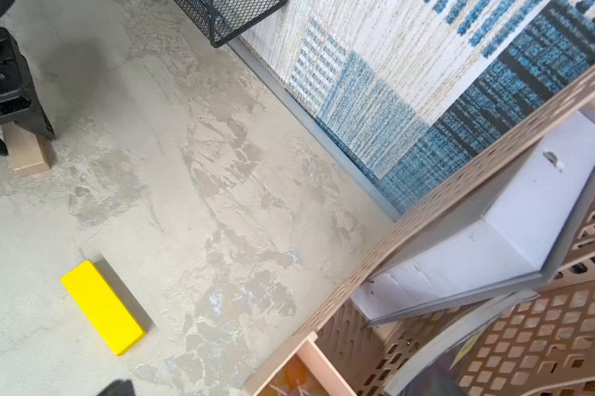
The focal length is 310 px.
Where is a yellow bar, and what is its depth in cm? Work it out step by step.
Position in the image: (100, 304)
Edge pixels: (73, 269), (131, 345)
Size in the image = √((131 - 73)² + (345 - 269)²) = 96 px
True size ≈ 9.2 cm
Depth = focal length · true size / size in the image = 310 · 9.2 / 96 = 29.7 cm
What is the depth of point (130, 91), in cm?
41.3
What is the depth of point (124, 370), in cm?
30.0
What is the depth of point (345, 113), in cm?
44.2
